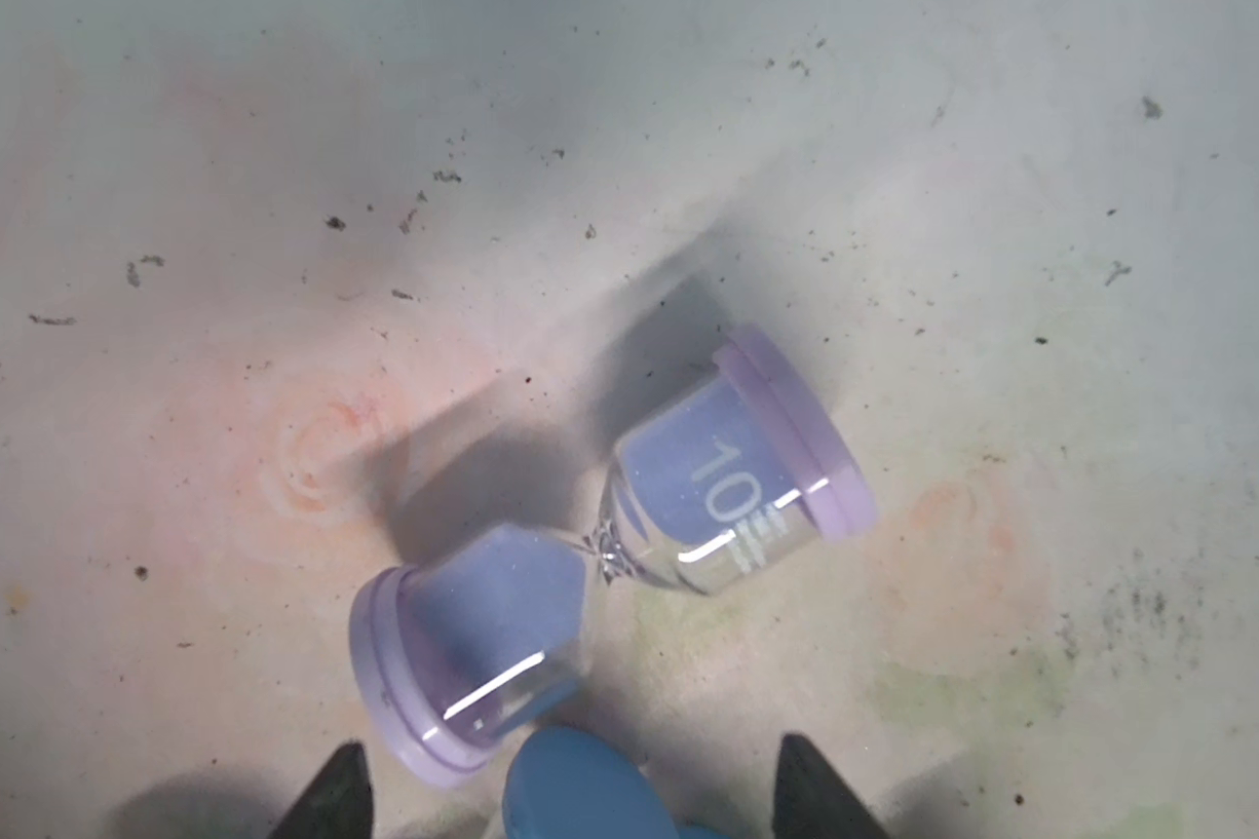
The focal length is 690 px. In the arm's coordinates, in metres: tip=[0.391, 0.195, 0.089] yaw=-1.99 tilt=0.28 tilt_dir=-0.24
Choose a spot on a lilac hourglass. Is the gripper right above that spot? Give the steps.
Lilac hourglass: pixel (613, 558)
Where the gripper would land: (567, 568)
Error right in the image ≈ 0.009 m
Error up in the image ≈ -0.001 m
Image right, in the arm's axes = (cos(yaw), sin(yaw)) = (cos(-1.99), sin(-1.99)) = (-0.407, -0.913)
Image up, in the arm's axes = (-sin(yaw), cos(yaw)) = (0.913, -0.407)
Move = error right × image right + error up × image up = 0.009 × (-0.407, -0.913) + (-0.001) × (0.913, -0.407) = (-0.005, -0.008) m
Target = tip + move = (0.391, 0.195) + (-0.005, -0.008) = (0.386, 0.187) m
Distance to move = √((-0.005)² + (-0.008)²) = 0.009 m
Lined up (within 0.02 m)? 0.009 < 0.02, so yes
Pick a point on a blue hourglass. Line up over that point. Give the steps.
Blue hourglass: pixel (593, 822)
Where the gripper would land: (567, 568)
Error right in the image ≈ 0.006 m
Error up in the image ≈ -0.055 m
Image right, in the arm's axes = (cos(yaw), sin(yaw)) = (cos(-1.99), sin(-1.99)) = (-0.407, -0.913)
Image up, in the arm's axes = (-sin(yaw), cos(yaw)) = (0.913, -0.407)
Move = error right × image right + error up × image up = 0.006 × (-0.407, -0.913) + (-0.055) × (0.913, -0.407) = (-0.053, 0.017) m
Target = tip + move = (0.391, 0.195) + (-0.053, 0.017) = (0.338, 0.212) m
Distance to move = √((-0.053)² + 0.017²) = 0.056 m
Lined up before the move (within 0.02 m)? 0.056 ≥ 0.02, so no
